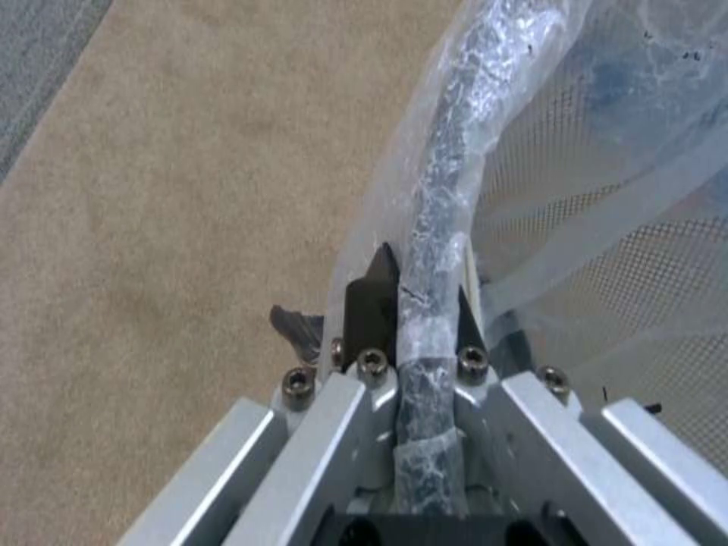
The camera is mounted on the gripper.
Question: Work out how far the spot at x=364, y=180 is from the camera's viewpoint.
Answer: 0.58 metres

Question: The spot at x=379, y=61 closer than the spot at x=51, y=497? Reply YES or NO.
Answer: NO

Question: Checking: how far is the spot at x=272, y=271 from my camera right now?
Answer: 0.50 metres

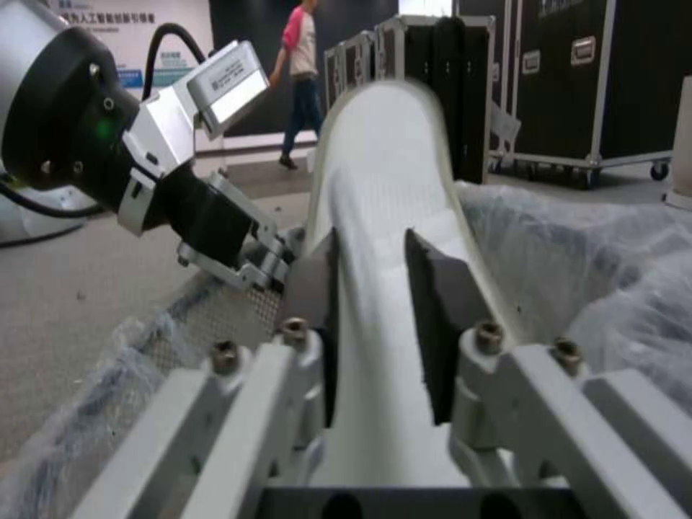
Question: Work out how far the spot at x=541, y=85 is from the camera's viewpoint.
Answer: 2.35 metres

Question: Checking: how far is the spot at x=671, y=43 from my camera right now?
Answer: 2.09 metres

